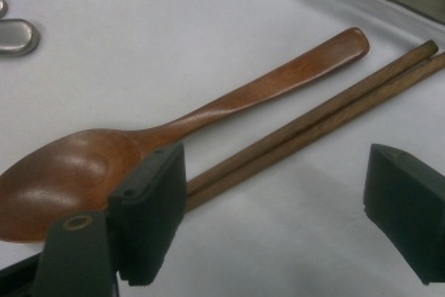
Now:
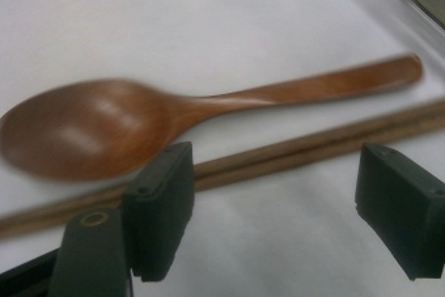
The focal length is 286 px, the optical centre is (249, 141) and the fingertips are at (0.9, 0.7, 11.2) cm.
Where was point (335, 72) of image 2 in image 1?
[282, 66]
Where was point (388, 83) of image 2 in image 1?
[337, 62]
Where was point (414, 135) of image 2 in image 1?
[376, 104]
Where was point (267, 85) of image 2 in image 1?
[221, 97]
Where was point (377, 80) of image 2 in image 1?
[325, 62]
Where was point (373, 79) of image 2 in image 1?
[321, 62]
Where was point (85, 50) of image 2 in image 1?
[51, 113]
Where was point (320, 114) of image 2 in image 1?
[279, 110]
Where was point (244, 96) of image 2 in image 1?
[200, 113]
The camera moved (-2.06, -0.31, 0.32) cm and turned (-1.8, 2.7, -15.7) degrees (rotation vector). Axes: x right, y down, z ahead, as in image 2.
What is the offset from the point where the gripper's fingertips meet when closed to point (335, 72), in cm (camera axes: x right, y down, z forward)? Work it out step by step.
Match in image 1: (282, 66)
Lens distortion: small
Corrected for the turn = (282, 66) rotated by (1.8, -2.7, 15.7) degrees = (289, 67)
Shift in x = 289 - 335 = -46 px
Pixels from centre = 289 - 249 = 40 px
Depth = (focal length · move right - pixels from centre · move ahead) / shift = (286 · (-2.06) - 40 · 0.32) / (-46) = (-589.16 - 12.8) / (-46) = -601.96 / (-46) = 13.1 cm
Right of the camera = (x - centre x) · depth / focal length = (335 - 249) · 13.1 / 286 = 3.9 cm
Down from the camera = (y - centre y) · depth / focal length = (72 - 141) · 13.1 / 286 = -3.2 cm
From the fingertips = (right, down, depth) - fingertips = (3.9, -3.2, 13.1) - (0.9, 0.7, 11.2) = (3.0, -3.9, 1.9) cm
Between the fingers? no
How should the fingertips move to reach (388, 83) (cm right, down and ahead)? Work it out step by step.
Match in image 1: (337, 62)
Lens distortion: small
Corrected for the turn = (337, 62) rotated by (1.8, -2.7, 15.7) degrees = (342, 78)
Shift in x = 342 - 388 = -46 px
Pixels from centre = 342 - 249 = 93 px
Depth = (focal length · move right - pixels from centre · move ahead) / shift = (286 · (-2.06) - 93 · 0.32) / (-46) = (-589.16 - 29.76) / (-46) = -618.92 / (-46) = 13.5 cm
Right of the camera = (x - centre x) · depth / focal length = (388 - 249) · 13.5 / 286 = 6.6 cm
Down from the camera = (y - centre y) · depth / focal length = (83 - 141) · 13.5 / 286 = -2.7 cm
From the fingertips = (right, down, depth) - fingertips = (6.6, -2.7, 13.5) - (0.9, 0.7, 11.2) = (5.7, -3.4, 2.3) cm
Between the fingers? no
